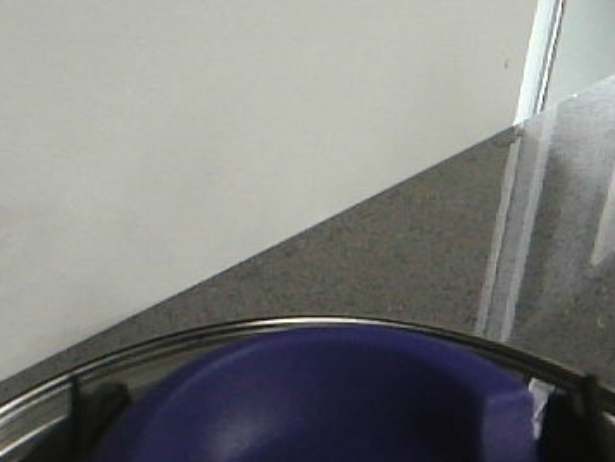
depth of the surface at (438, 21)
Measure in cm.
60.1 cm from the camera.

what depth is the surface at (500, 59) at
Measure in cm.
Close to 69.5 cm.

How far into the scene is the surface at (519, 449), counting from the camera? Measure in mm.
About 106 mm from the camera.

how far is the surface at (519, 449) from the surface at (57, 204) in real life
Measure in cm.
Roughly 35.2 cm in a straight line.

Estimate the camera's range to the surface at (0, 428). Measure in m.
The depth is 0.169 m.

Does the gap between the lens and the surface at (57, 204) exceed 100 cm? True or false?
False

